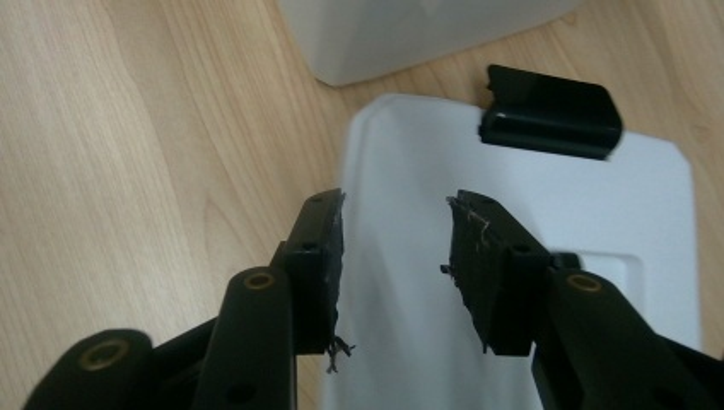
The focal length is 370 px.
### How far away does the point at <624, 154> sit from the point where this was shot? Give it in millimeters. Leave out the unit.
178

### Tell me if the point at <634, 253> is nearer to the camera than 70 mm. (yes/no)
no

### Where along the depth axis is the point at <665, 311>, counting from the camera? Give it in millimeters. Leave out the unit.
176

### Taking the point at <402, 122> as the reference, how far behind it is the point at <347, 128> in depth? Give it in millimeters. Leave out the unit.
23

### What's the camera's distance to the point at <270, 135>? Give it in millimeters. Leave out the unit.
171

